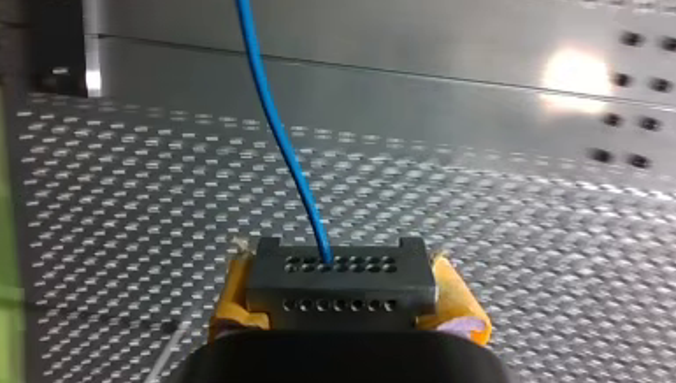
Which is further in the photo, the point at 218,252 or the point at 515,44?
the point at 218,252

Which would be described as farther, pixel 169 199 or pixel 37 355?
pixel 37 355

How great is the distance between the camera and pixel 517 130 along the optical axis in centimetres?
42.8

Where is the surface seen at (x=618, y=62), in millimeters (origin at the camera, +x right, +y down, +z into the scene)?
(214, -98, 409)

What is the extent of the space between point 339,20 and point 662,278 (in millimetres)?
350

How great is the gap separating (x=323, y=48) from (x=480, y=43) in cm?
12.0

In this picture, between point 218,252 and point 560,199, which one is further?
point 218,252

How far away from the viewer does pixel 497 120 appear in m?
0.427

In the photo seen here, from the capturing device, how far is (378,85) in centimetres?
42.3

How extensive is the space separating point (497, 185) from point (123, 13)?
12.99 inches

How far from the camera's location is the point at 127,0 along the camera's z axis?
41.4 centimetres

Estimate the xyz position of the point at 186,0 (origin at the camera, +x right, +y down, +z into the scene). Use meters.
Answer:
(-0.116, -0.147, 0.412)

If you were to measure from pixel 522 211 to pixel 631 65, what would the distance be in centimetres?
13.7

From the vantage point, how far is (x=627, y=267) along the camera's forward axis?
1.499 feet

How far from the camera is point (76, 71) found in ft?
1.403

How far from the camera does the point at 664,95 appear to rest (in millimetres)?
414

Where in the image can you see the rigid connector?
(341, 283)

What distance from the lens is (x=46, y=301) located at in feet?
1.639
